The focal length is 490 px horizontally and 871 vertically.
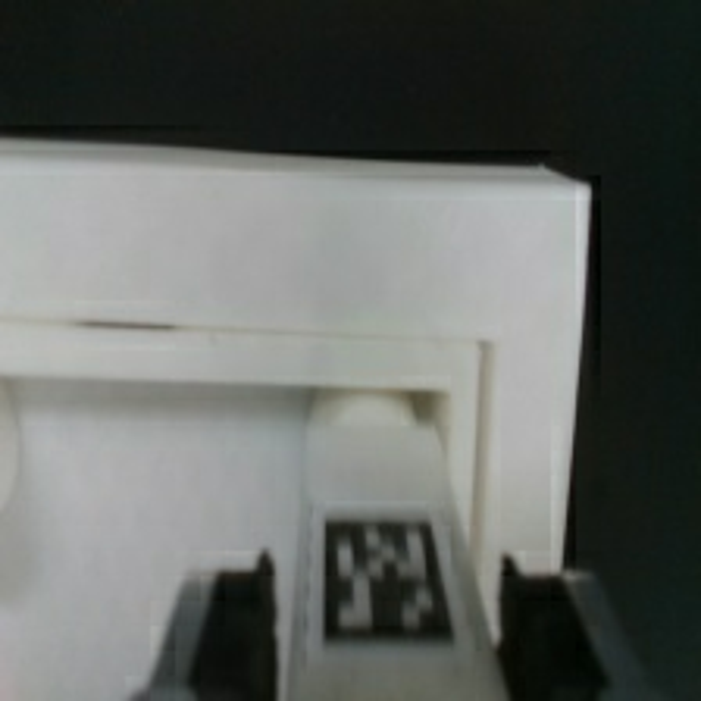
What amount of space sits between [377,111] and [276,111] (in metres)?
0.027

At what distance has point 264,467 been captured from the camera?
5.71 inches

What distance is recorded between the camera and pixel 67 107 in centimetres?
12.9

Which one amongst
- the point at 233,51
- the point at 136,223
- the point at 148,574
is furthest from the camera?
the point at 148,574

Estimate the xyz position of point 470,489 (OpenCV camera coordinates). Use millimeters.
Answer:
(28, 19, 118)

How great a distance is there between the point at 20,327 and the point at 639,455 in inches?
6.52

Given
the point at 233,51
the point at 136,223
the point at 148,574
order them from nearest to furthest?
the point at 136,223 → the point at 233,51 → the point at 148,574

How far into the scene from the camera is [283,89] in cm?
13.0

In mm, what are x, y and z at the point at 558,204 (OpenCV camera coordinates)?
(45, -17, 109)

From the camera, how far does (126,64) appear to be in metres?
0.128

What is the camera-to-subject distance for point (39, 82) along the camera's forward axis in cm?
12.8

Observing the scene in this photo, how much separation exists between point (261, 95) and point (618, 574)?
0.134 metres

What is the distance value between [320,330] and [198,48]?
2.16 inches

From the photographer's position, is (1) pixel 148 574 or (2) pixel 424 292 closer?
(2) pixel 424 292

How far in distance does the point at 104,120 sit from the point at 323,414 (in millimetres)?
73

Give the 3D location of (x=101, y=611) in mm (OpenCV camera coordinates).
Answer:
(-77, 46, 151)

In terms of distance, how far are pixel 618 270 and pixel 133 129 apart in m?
0.135

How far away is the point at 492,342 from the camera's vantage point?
113 millimetres

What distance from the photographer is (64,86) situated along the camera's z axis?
0.422 ft

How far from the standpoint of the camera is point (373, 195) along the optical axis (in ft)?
0.354

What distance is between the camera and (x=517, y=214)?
0.109 meters

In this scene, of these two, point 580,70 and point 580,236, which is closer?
point 580,236

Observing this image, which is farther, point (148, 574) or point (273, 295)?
point (148, 574)
